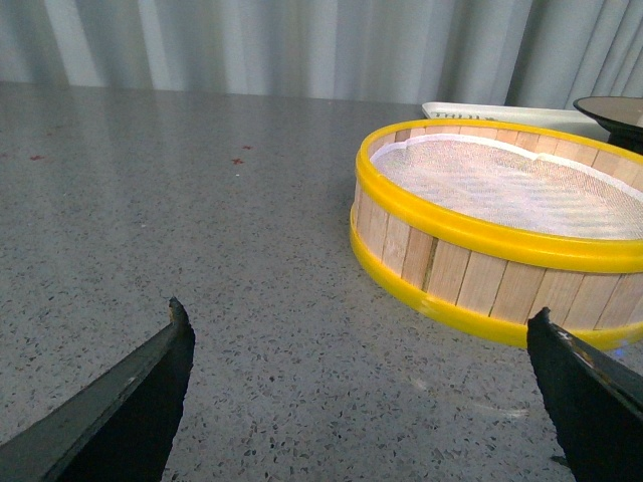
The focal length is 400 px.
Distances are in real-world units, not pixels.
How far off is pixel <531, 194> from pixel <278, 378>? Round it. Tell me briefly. Straight line: 0.26 m.
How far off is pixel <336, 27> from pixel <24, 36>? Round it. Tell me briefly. Straight line: 0.55 m.
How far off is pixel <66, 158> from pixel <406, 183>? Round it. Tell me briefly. Straight line: 0.36 m.
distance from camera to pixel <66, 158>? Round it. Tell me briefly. Looks like 0.42 m.
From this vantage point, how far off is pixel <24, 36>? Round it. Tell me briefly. Pixel <24, 36> sits about 0.70 m away.
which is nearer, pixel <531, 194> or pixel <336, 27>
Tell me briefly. Pixel <531, 194> is nearer the lens.
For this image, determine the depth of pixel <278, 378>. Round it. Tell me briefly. Estimated at 0.19 m.
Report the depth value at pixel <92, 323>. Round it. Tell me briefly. About 0.22 m.
